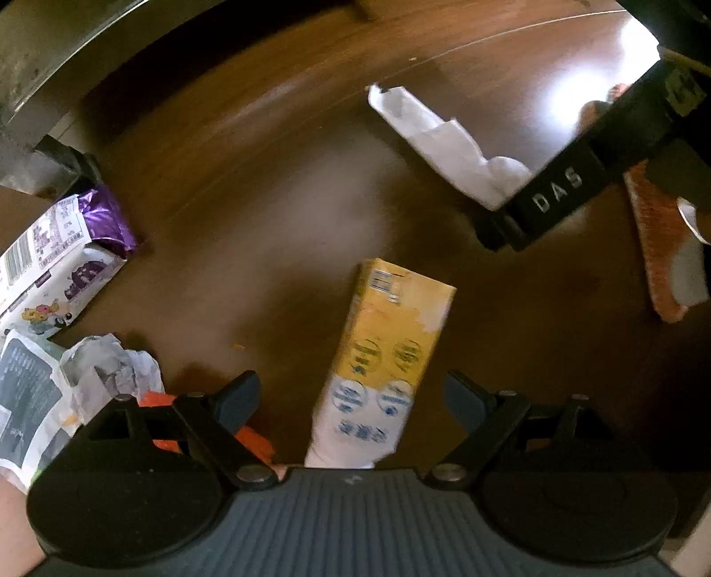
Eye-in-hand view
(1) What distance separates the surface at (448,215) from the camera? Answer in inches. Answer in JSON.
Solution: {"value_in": 8.6}
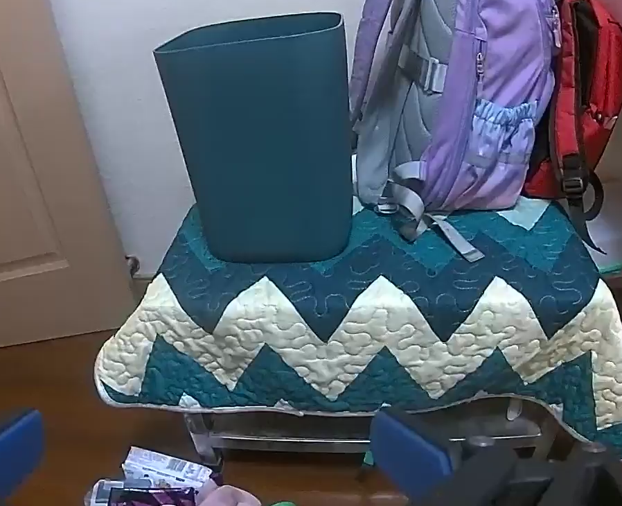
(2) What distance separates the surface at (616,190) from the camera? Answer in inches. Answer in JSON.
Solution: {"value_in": 36.6}
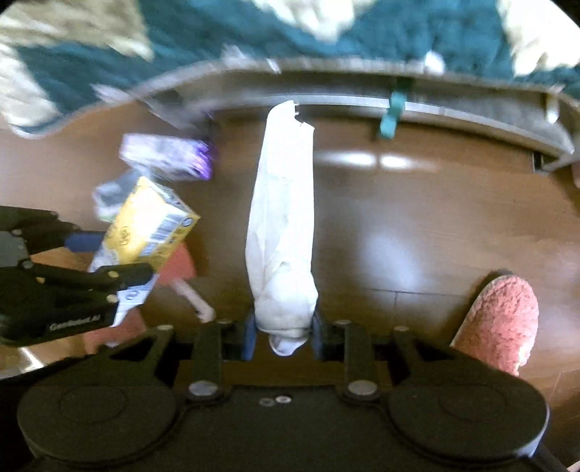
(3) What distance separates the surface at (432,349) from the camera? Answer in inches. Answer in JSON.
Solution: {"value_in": 2.9}
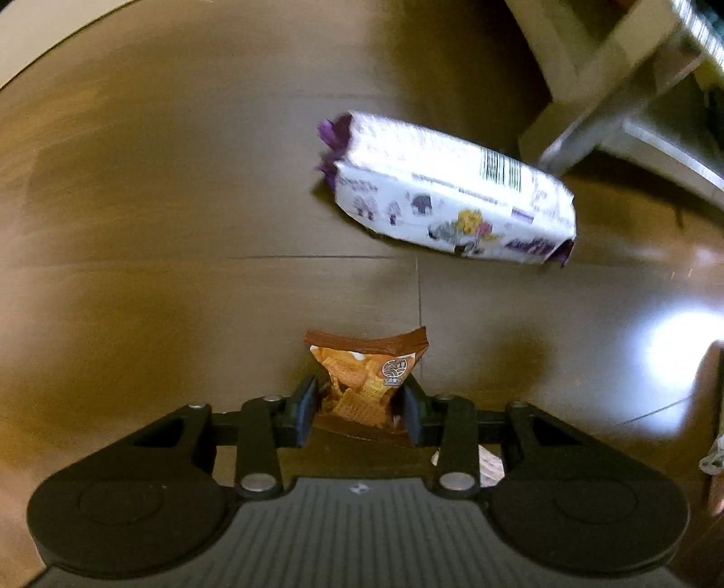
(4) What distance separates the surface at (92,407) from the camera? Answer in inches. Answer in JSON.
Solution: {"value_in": 7.4}
